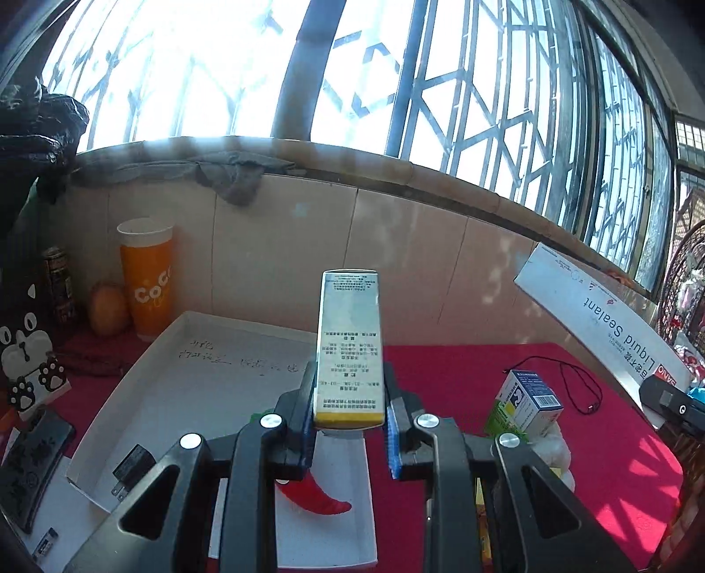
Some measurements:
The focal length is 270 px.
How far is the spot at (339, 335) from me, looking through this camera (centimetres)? 10.4 cm
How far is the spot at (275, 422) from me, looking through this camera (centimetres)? 7.8 cm
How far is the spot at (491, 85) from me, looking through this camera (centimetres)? 52.0 cm
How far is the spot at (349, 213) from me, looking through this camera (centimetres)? 37.7 cm
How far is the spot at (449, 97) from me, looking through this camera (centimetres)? 53.0 cm
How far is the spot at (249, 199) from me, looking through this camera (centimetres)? 32.5 cm
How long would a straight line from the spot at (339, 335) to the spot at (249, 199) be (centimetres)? 29.4 cm
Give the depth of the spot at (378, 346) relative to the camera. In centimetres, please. 10.1 cm
